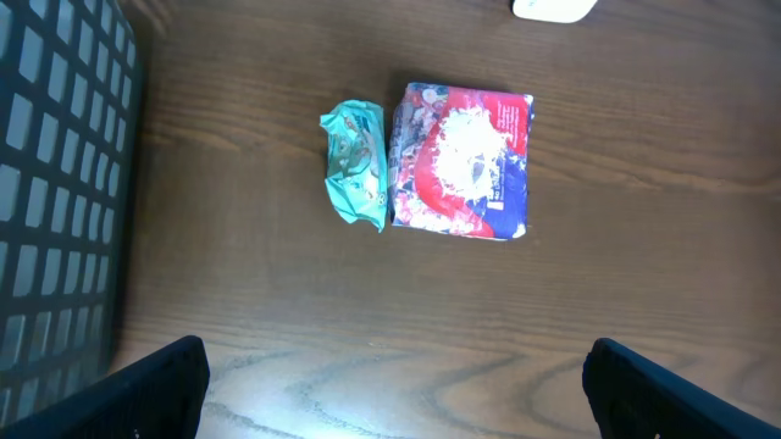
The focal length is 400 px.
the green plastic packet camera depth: 34.5 centimeters.
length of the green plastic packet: 10.6 centimeters.
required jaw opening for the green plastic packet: 5.2 centimeters.
